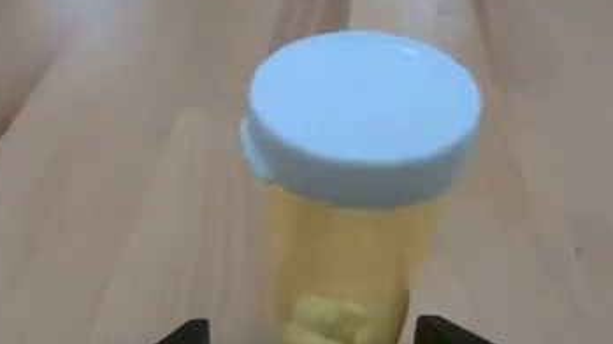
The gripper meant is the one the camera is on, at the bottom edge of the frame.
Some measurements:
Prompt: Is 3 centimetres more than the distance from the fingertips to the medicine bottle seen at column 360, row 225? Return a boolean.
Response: false

